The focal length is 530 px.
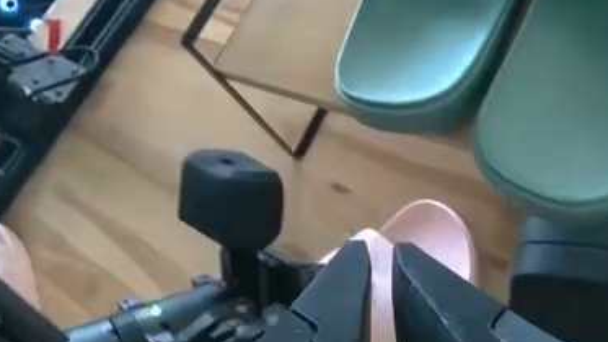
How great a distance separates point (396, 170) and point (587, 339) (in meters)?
0.193

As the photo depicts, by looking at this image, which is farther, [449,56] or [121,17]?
[121,17]

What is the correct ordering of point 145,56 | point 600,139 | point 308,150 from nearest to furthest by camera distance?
point 600,139 < point 308,150 < point 145,56

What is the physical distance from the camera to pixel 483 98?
25.5 cm

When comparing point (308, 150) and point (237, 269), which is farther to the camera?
point (308, 150)

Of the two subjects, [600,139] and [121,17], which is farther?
[121,17]

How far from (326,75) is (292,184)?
18.2cm

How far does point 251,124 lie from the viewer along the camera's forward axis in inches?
20.75

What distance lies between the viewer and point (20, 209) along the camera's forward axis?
621mm

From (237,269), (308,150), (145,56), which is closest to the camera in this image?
(237,269)

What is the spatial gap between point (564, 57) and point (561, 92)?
0.061 feet

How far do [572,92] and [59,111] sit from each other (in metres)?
0.578

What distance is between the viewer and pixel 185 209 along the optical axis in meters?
0.271

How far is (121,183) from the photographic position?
1.870ft

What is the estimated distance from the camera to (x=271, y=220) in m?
0.262

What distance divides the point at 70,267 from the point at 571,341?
0.466 meters

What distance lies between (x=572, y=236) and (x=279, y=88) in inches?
7.91

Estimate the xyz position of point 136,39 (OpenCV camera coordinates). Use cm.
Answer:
(-20.2, -15.9, 65.9)

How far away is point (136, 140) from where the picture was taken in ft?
1.927

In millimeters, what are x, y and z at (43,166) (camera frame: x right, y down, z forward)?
(-301, -5, 635)

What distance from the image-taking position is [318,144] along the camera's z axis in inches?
19.03

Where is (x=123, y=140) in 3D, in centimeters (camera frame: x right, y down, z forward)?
(-19.7, -3.3, 59.6)

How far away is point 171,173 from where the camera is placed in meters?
0.546
